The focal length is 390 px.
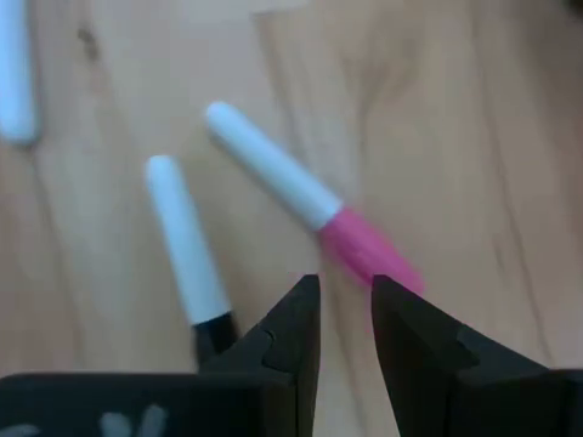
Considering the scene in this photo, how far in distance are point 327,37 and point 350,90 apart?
0.020m

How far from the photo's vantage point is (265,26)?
131 mm

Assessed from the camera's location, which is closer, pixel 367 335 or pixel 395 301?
pixel 395 301

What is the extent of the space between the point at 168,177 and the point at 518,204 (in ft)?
0.392

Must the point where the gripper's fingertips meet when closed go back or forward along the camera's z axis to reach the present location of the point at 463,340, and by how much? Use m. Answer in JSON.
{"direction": "back", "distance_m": 0.042}

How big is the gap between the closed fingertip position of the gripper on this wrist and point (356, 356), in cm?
3.3

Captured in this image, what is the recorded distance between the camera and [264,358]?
0.205 feet

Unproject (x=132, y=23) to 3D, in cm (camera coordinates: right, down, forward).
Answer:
(-5.0, -6.2, 12.7)

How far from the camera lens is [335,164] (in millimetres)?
131

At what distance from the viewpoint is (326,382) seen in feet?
0.415

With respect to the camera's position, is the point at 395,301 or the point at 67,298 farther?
the point at 67,298

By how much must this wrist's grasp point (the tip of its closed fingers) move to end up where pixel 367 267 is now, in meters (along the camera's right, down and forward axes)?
(0.009, -0.004, 0.013)

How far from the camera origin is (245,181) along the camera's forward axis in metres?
0.128

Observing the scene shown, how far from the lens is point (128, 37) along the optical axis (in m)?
0.127

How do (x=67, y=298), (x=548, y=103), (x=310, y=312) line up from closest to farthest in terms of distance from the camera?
(x=310, y=312) → (x=67, y=298) → (x=548, y=103)

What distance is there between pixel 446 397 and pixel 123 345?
9.7 cm

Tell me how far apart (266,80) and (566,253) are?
0.402ft

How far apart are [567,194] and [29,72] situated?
0.607 feet

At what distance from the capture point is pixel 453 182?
13.5 centimetres

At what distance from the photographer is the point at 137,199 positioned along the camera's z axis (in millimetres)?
124

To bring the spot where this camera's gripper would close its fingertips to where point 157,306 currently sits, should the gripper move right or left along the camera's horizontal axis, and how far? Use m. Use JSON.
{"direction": "left", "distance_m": 0.056}

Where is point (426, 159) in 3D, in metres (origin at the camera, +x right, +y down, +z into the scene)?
(0.047, -0.020, 0.134)

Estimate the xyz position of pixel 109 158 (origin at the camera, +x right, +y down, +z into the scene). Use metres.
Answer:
(-0.056, -0.019, 0.124)

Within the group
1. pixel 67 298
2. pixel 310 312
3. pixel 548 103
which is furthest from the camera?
pixel 548 103

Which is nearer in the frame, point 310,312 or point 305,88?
point 310,312

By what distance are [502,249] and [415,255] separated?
1.27 inches

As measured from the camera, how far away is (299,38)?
5.21 inches
